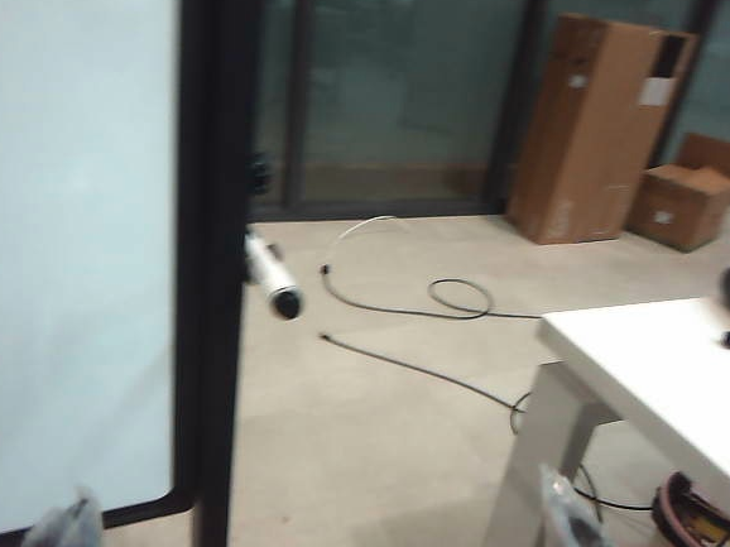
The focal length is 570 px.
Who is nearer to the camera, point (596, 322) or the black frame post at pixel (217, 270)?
Looks like the black frame post at pixel (217, 270).
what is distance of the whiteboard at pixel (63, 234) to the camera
The whiteboard at pixel (63, 234) sits about 279mm away.
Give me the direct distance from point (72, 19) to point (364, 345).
About 1552mm.
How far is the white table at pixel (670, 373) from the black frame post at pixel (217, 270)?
Just about 363mm.
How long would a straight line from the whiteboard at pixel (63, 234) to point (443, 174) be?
About 2459mm apart.
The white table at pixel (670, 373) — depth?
It's roughly 454mm from the lens.
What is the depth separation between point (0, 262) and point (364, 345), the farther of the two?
Around 1480mm, I think.
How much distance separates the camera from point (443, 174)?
2645mm from the camera.
